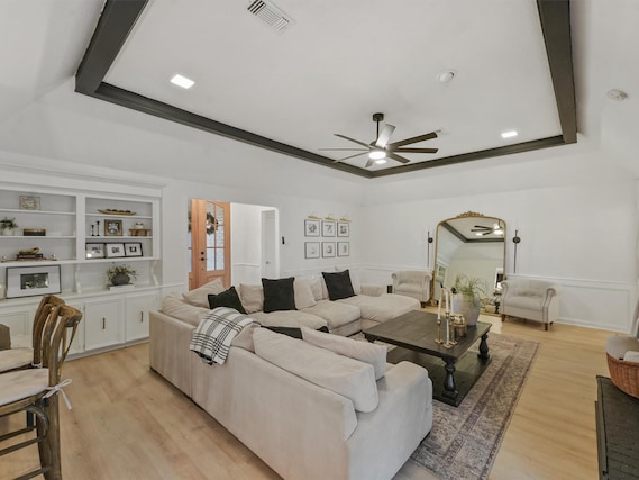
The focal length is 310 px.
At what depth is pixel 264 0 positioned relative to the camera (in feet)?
5.95

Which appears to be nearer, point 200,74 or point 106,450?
point 106,450

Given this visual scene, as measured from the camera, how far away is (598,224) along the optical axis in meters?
4.91

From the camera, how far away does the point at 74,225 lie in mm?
3965

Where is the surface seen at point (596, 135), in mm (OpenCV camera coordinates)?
(3453, -1298, 3739)

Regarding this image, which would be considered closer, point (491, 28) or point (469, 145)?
point (491, 28)

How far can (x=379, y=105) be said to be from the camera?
10.5 ft

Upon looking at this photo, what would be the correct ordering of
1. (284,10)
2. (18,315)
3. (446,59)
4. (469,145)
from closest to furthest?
(284,10), (446,59), (18,315), (469,145)

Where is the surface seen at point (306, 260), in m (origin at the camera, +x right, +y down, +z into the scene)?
(-0.29, 0.45, 6.76)

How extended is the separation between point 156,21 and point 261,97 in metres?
1.15

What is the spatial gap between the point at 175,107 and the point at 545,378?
4.86 meters

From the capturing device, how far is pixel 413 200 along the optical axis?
23.0 ft

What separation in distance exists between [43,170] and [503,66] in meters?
4.83

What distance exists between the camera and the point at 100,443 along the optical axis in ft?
7.27

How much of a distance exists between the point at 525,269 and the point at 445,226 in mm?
1676

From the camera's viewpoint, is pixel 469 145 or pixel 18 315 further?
pixel 469 145

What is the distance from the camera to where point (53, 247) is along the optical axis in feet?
12.8

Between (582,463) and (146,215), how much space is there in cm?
535

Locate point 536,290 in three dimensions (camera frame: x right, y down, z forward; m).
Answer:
(3.62, 0.84, 5.03)

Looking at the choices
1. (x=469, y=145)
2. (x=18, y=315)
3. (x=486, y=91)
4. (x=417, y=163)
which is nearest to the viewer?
(x=486, y=91)

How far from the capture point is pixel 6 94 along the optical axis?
8.24ft

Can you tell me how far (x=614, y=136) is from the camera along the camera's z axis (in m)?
3.36

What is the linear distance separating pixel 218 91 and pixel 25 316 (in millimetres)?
3290
